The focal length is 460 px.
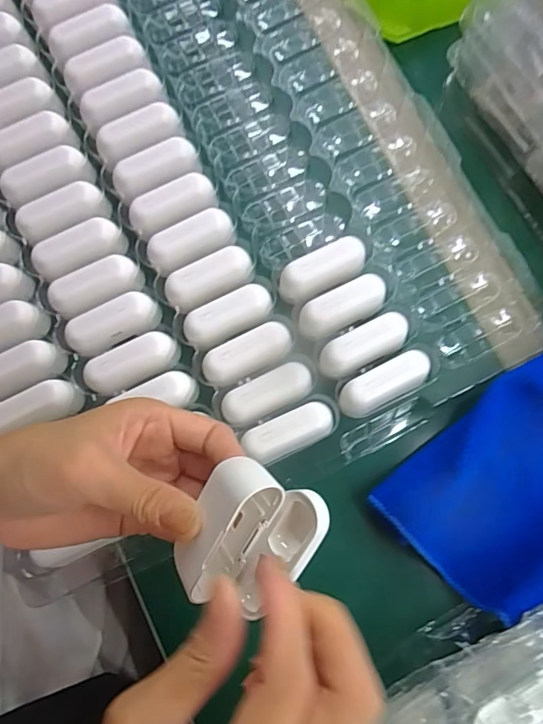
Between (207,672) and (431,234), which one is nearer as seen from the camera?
(207,672)

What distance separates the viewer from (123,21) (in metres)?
0.385

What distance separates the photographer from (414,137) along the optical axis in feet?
1.171

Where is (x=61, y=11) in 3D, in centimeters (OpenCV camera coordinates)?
(-15.6, -26.0, 38.8)

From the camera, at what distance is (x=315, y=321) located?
317 mm

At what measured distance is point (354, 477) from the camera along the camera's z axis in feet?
1.027

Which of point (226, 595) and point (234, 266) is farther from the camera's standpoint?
point (234, 266)

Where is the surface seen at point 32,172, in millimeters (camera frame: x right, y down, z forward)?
(-169, -132, 355)

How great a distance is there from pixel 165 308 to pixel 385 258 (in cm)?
16.7

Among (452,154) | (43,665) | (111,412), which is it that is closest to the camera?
(111,412)

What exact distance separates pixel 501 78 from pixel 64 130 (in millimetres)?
317

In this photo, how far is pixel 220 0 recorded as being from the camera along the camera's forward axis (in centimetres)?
40.7

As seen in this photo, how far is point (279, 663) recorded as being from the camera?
0.138 metres

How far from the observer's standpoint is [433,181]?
0.354 m

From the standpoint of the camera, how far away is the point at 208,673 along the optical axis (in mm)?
150

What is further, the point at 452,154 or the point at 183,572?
the point at 452,154

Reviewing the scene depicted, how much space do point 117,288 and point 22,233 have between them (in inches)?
3.22

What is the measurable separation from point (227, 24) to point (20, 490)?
397 mm

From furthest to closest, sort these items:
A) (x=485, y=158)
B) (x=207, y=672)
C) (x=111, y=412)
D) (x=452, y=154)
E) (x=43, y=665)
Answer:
(x=485, y=158) → (x=452, y=154) → (x=43, y=665) → (x=111, y=412) → (x=207, y=672)

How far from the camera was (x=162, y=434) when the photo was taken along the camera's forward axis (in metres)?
0.231

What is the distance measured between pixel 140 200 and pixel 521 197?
0.285 meters

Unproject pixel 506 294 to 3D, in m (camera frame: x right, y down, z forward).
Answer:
(0.170, -0.046, 0.330)

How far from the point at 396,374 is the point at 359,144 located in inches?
7.36
